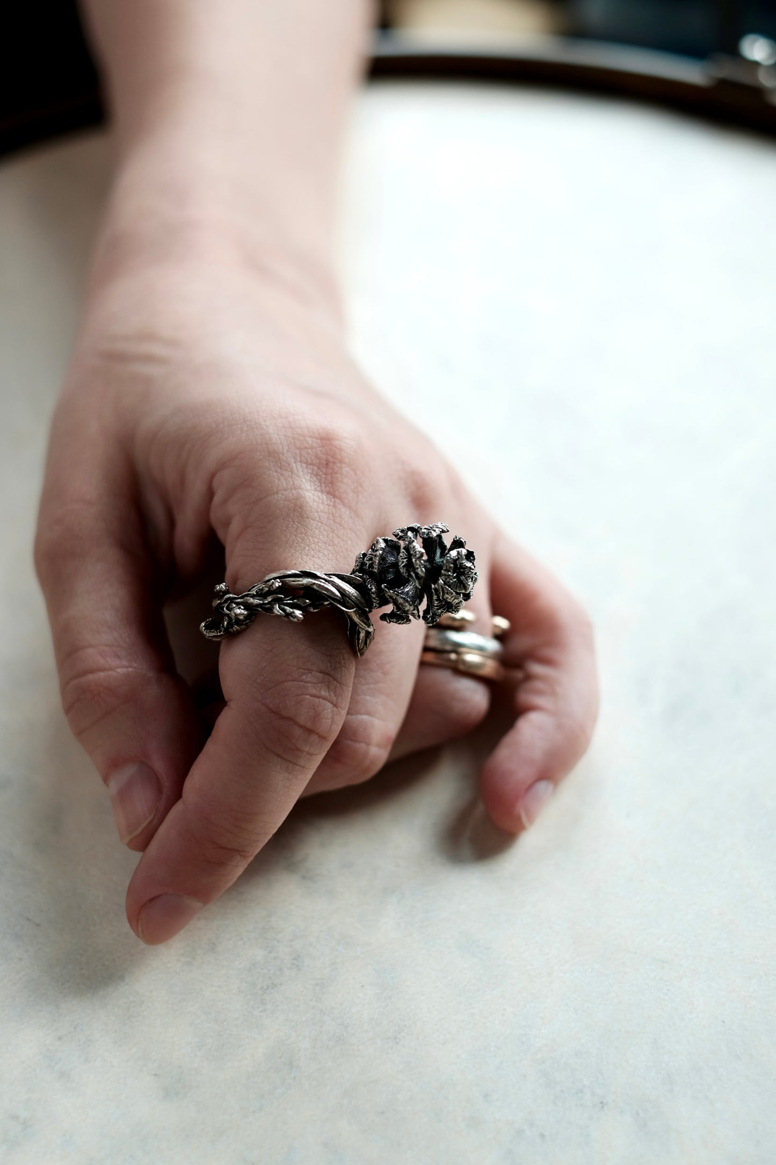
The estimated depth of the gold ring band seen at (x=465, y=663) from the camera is 0.26 metres.
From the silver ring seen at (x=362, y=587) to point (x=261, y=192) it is 0.14 metres.
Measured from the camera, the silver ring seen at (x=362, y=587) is 0.22 metres away.
